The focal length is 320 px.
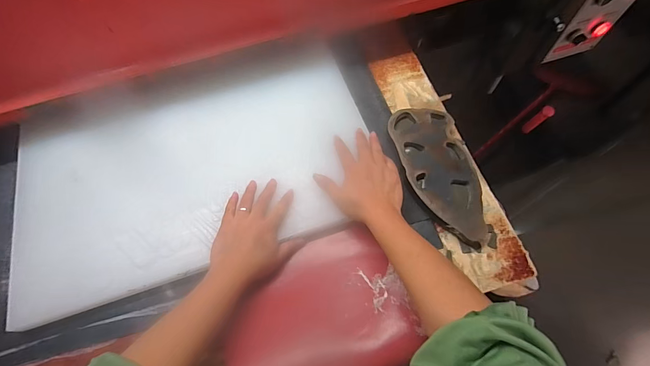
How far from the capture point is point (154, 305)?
481 mm

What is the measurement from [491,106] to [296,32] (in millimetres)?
1312

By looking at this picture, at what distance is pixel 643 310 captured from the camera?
1097 millimetres

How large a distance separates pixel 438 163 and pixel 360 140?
0.444 ft

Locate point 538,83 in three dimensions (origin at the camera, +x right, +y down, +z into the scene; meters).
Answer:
(1.037, -0.484, 1.591)

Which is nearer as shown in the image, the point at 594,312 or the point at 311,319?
the point at 311,319

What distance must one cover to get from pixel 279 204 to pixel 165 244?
18.2 cm

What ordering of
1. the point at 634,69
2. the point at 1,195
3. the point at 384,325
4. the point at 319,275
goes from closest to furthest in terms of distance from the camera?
the point at 384,325
the point at 319,275
the point at 1,195
the point at 634,69

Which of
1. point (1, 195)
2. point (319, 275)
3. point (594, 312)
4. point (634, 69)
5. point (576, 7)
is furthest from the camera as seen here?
point (634, 69)

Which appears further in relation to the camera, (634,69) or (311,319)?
(634,69)

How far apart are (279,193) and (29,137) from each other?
1.546 ft

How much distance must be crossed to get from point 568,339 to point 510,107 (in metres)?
1.013

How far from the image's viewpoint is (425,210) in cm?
51.6

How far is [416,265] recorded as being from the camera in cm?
37.1

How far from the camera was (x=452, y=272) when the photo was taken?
352 mm

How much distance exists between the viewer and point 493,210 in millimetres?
528

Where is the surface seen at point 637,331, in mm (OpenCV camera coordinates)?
(1026, 488, 1078)

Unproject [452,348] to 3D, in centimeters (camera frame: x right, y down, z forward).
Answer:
(11.7, 15.2, 29.6)

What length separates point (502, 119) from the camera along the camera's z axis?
1.617m

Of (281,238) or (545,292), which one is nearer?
(281,238)

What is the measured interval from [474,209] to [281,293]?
0.323m

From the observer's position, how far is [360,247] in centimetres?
48.8

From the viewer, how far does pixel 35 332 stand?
0.467 m
